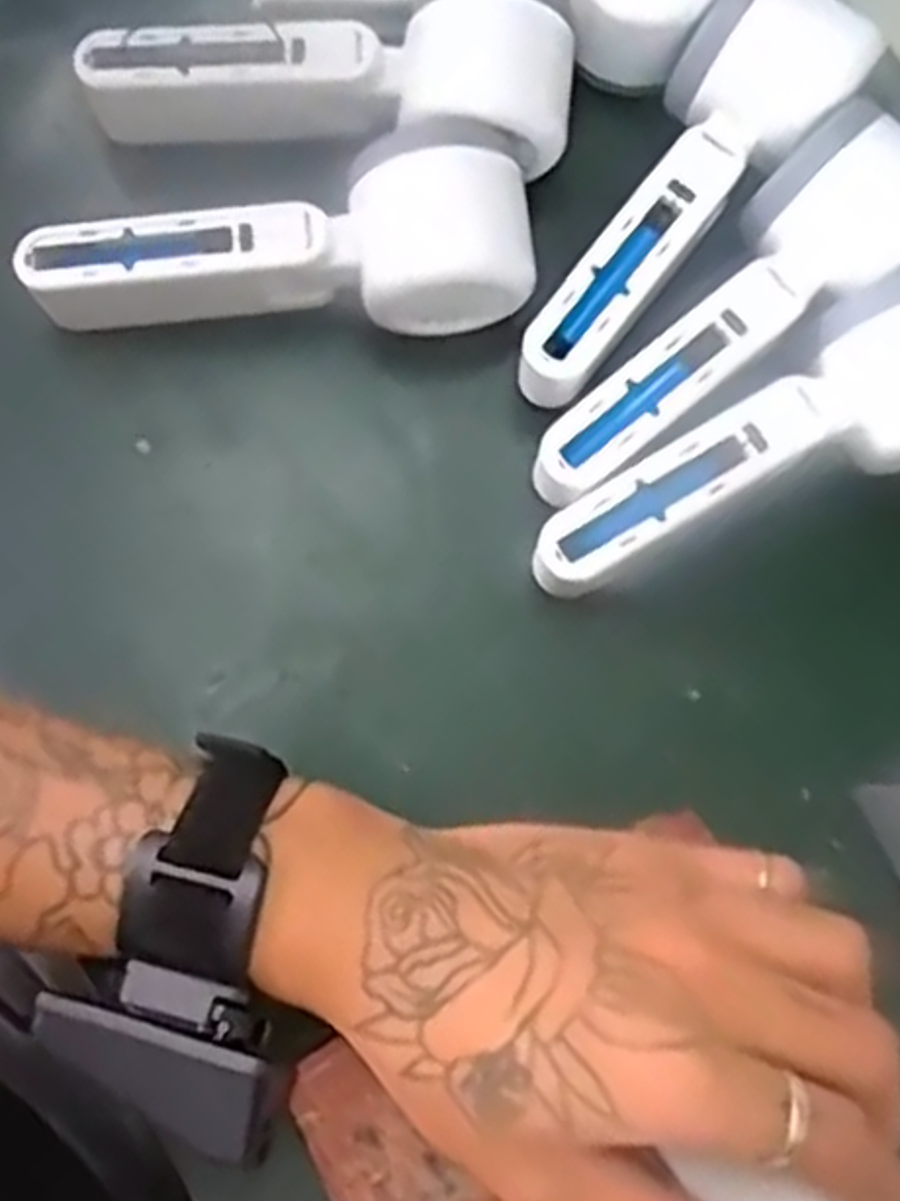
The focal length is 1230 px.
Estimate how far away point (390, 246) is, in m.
0.386
